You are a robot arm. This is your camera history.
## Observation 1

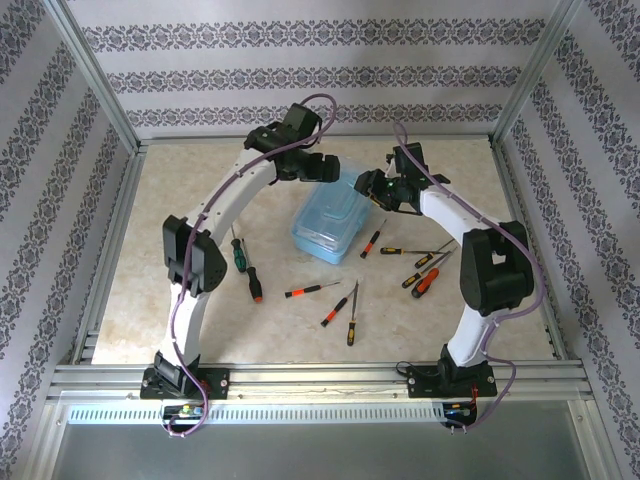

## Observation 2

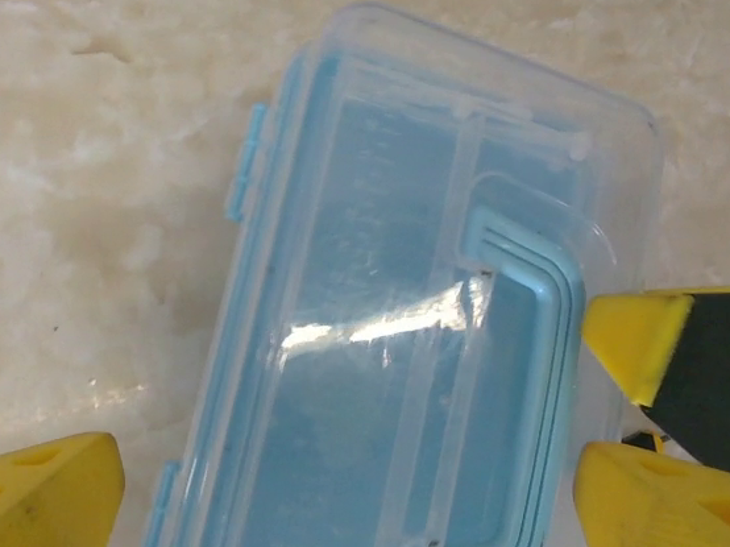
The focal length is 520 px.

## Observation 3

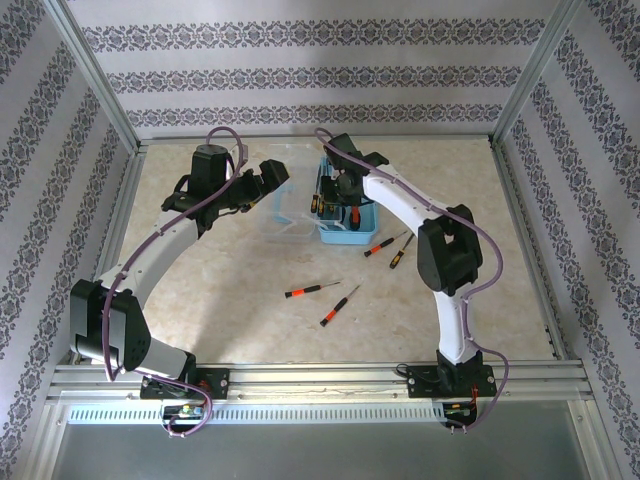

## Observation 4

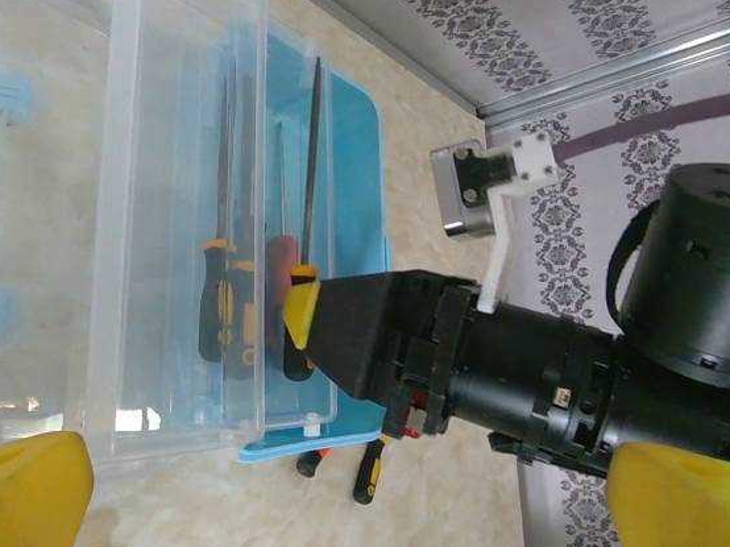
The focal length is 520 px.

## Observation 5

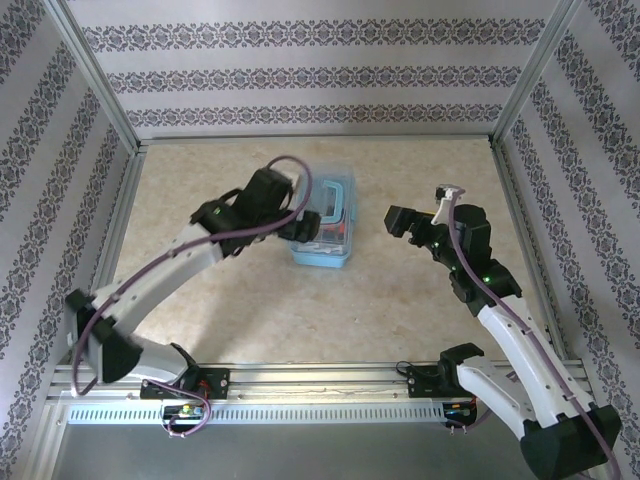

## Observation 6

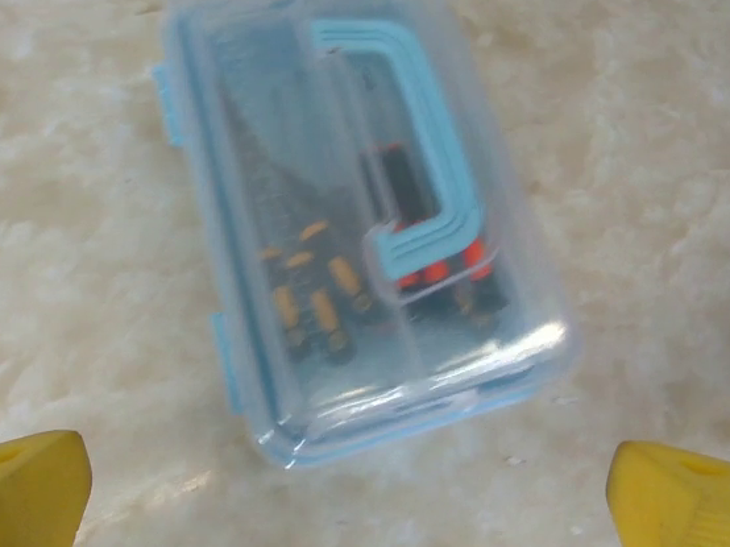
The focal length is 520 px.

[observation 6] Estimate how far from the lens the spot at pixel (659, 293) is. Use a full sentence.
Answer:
The distance from the camera to the spot at pixel (659, 293) comes out to 378mm.
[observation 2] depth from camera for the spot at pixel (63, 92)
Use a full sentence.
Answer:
The camera sees the spot at pixel (63, 92) at a depth of 255mm.
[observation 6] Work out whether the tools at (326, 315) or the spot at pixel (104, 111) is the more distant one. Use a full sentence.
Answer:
Seen from the camera, of the tools at (326, 315) and the spot at pixel (104, 111) the further one is the spot at pixel (104, 111).
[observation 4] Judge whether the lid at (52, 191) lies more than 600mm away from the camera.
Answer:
nope
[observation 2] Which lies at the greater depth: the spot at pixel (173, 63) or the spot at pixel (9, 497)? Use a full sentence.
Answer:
Seen from the camera, of the spot at pixel (173, 63) and the spot at pixel (9, 497) the further one is the spot at pixel (173, 63).
